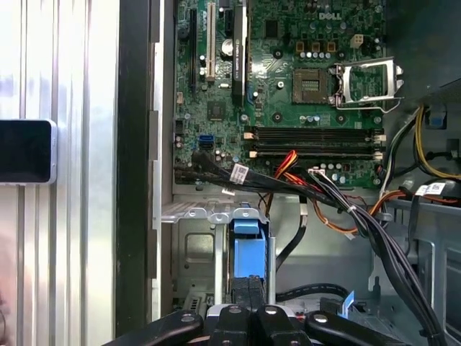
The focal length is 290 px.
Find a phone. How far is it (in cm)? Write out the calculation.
Location: (27, 140)
Edge pixels: (28, 120), (28, 184)
Size in pixels = 184 − 120 = 64 px
Actual size ≈ 7.8 cm
Depth = focal length × actual size ÷ size in pixels = 290 × 7.8 ÷ 64 = 35.3 cm
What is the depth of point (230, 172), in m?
0.27
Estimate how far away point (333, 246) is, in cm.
35.2
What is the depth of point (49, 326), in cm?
35.3
